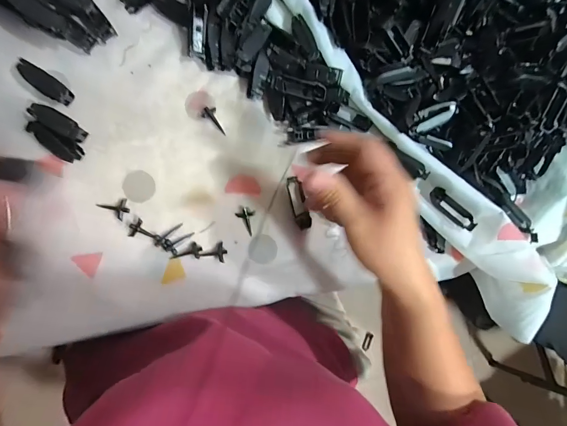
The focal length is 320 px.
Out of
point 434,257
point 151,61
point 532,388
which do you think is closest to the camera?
point 151,61

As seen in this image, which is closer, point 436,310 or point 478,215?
point 436,310

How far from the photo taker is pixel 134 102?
0.319 meters

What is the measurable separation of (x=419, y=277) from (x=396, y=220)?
1.90 inches

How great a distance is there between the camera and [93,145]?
310 millimetres

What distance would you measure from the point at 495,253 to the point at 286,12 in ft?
1.099

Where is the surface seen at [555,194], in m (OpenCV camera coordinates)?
(0.320, -0.022, 0.371)

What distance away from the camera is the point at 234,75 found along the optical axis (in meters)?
0.334

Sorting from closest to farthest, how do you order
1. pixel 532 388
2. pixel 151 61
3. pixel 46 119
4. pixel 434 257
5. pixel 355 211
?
pixel 355 211
pixel 46 119
pixel 151 61
pixel 434 257
pixel 532 388

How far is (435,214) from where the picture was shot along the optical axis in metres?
0.344

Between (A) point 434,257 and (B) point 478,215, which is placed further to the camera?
(A) point 434,257

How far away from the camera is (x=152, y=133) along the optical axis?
32.2cm

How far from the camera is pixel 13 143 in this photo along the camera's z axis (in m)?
0.288

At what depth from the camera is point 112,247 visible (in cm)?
30.9

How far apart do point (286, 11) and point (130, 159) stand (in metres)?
0.224

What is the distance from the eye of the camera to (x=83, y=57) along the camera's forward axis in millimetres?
309

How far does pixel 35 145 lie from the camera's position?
29.4 centimetres

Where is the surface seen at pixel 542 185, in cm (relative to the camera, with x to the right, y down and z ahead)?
(31.0, -3.3, 37.8)

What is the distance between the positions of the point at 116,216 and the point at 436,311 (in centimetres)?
29.9

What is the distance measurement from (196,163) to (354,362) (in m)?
0.322

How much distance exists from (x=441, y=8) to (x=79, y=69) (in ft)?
1.195

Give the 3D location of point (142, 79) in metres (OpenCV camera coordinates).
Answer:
(-0.143, -0.136, 0.320)

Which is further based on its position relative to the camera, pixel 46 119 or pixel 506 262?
pixel 506 262
